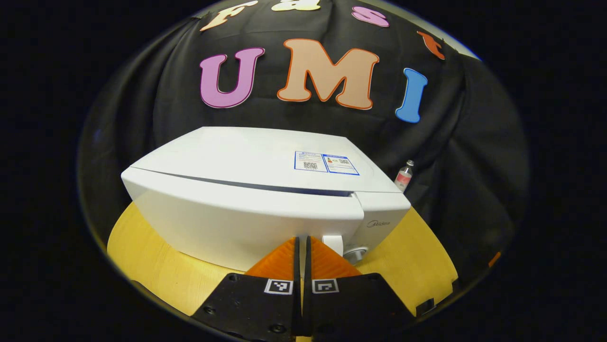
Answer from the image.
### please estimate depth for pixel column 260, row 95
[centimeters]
Around 46.9 centimeters.

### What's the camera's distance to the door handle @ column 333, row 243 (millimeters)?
Around 130 millimeters.

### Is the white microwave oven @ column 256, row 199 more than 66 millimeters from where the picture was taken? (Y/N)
Y.

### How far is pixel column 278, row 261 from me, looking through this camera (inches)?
Around 3.7 inches.

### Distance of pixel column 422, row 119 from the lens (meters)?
Around 0.472 meters.

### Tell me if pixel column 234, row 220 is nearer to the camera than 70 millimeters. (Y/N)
N.

